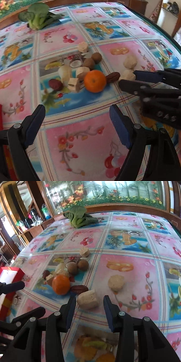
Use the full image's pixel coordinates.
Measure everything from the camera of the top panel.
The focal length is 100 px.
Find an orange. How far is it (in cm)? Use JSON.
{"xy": [95, 81], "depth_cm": 14.2}
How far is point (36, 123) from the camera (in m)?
0.085
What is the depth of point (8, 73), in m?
0.206
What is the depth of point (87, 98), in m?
0.159
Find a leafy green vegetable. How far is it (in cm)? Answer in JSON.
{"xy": [37, 16], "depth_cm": 27.0}
